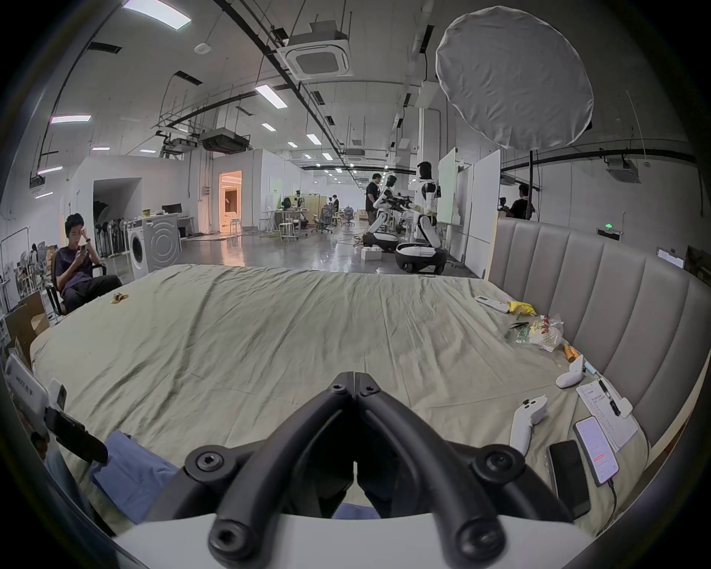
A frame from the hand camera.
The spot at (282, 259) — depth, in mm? 3422 millimeters.
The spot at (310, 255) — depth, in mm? 3725 millimeters.
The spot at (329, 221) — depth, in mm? 6335 millimeters.
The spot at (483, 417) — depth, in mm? 268 millimeters.
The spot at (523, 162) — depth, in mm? 5341 millimeters.
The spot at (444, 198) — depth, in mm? 3441 millimeters.
